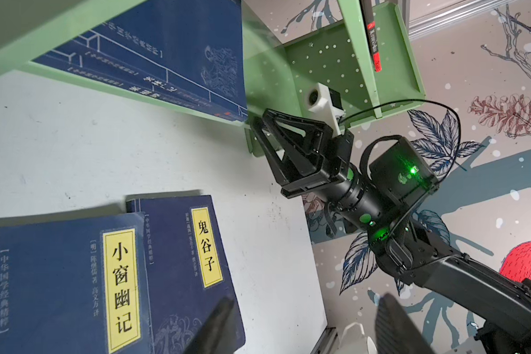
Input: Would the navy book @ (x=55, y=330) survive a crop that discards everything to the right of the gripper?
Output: Yes
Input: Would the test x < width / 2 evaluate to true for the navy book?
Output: Yes
